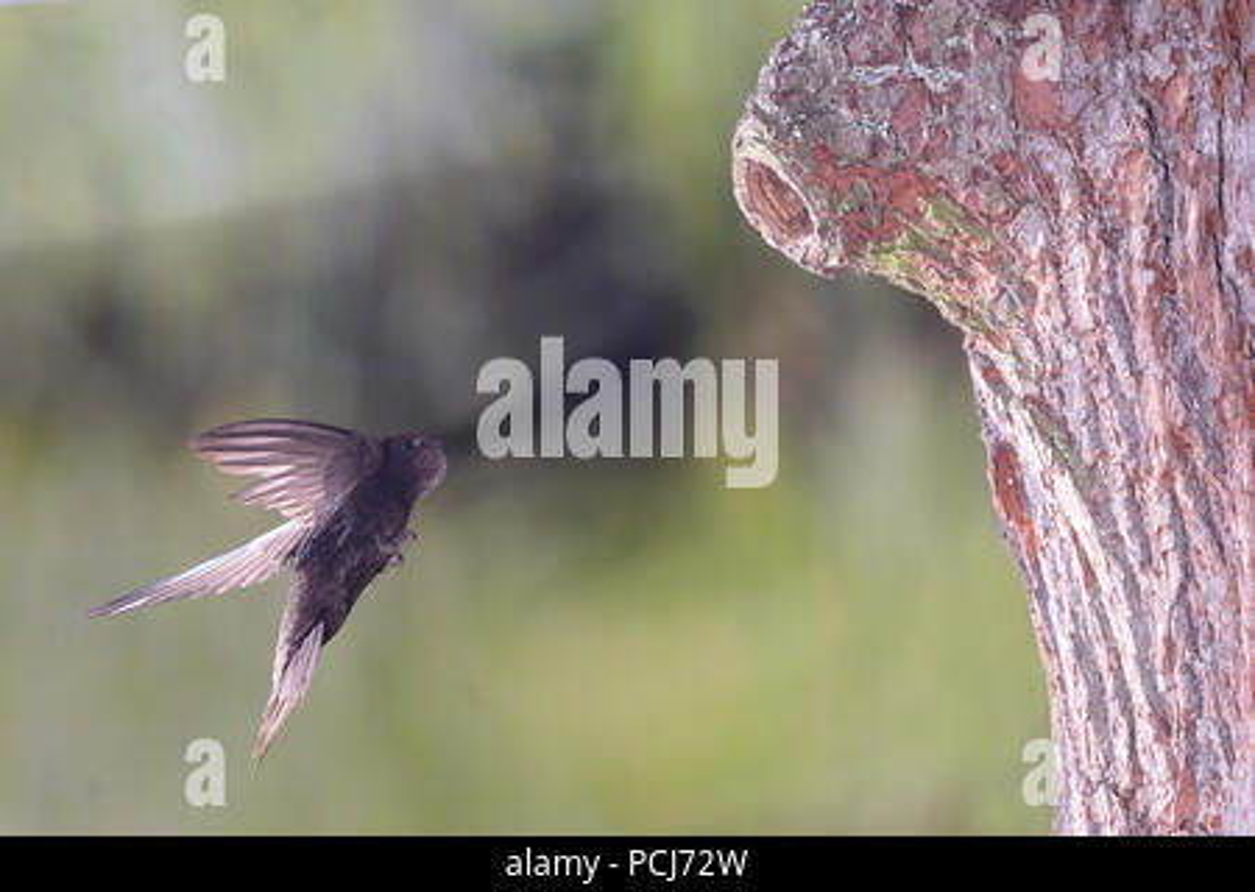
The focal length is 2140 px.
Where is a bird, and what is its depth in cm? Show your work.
Position in the image: (313, 536)
Endpoints: (255, 759), (366, 436)
Size in pixels = sqrt((366 - 255)^2 + (759 - 436)^2) = 342 px
True size ≈ 15.0 cm
Depth = focal length * true size / size in pixels = 2140 * 15.0 / 342 = 93.9 cm
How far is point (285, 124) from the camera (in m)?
0.97
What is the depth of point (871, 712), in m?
0.92
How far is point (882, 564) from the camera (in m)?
0.92
